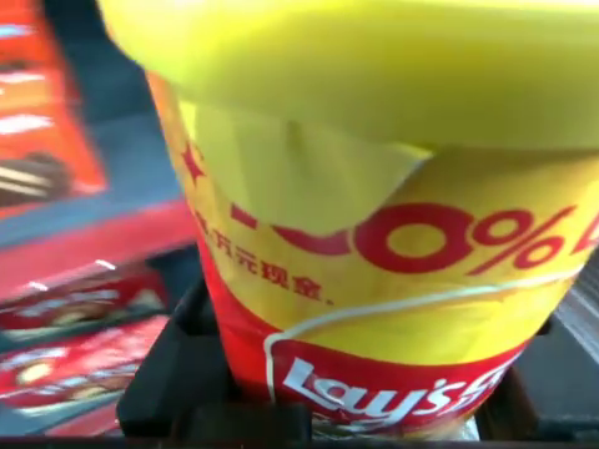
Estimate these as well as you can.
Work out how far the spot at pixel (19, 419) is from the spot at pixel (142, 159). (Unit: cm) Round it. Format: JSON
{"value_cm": 53}

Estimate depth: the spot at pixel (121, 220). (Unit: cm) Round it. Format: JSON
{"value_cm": 34}

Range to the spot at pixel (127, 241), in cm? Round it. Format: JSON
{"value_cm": 34}

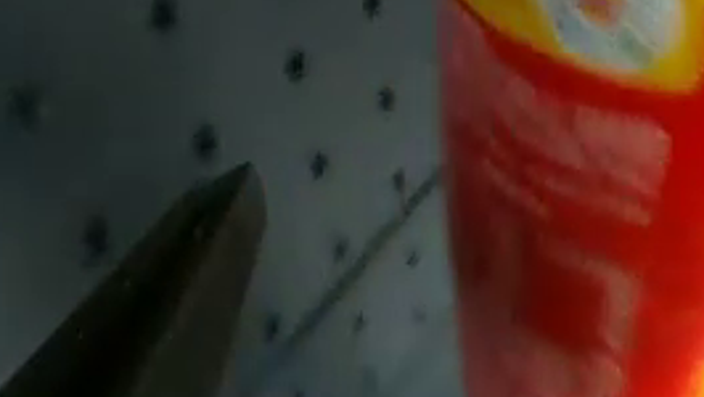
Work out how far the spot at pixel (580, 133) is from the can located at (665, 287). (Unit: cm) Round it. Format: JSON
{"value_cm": 2}

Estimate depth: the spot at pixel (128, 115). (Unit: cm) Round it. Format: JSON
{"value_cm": 14}

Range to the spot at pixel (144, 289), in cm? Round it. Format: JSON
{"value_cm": 10}

